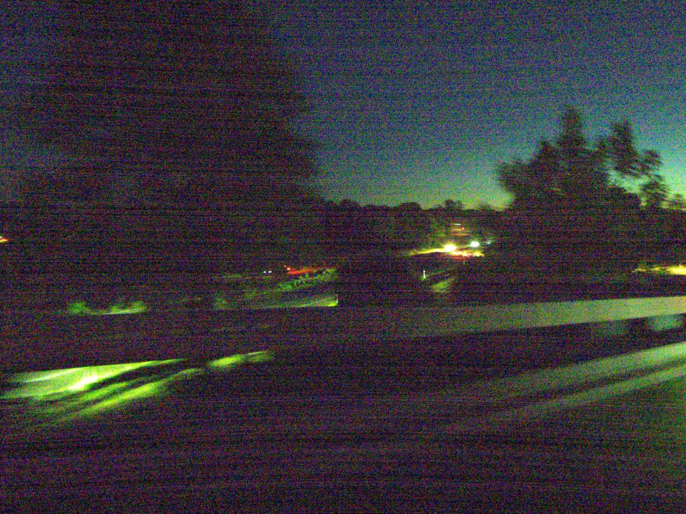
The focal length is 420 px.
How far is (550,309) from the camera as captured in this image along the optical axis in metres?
11.0

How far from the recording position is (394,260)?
23.4m

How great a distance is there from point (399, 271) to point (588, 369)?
1836 centimetres

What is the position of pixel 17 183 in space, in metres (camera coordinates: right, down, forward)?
(-7.93, -1.73, 10.68)

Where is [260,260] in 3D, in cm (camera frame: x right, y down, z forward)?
(-326, 15, 1707)

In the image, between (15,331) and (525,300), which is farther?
(525,300)

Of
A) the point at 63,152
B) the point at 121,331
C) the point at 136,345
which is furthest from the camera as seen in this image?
the point at 121,331

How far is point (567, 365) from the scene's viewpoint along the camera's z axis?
519 cm

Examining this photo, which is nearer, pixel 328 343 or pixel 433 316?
pixel 328 343

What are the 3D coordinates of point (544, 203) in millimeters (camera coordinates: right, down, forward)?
(5629, -1426, 11570)

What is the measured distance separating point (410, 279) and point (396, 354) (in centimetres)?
2017

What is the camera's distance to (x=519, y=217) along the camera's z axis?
12.5 m

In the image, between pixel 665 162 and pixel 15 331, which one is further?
pixel 665 162

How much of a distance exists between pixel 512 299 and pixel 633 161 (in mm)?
4624

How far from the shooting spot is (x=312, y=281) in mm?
54163

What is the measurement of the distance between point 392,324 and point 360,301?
564cm

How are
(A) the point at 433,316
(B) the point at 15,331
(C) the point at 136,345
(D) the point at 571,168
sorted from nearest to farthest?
(B) the point at 15,331 < (D) the point at 571,168 < (A) the point at 433,316 < (C) the point at 136,345

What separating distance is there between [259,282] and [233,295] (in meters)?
1.40

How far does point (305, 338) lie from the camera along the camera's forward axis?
13342 mm

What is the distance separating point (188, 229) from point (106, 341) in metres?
18.3

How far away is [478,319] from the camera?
2473 centimetres

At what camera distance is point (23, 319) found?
7751 millimetres

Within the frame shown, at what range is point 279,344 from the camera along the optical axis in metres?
12.8
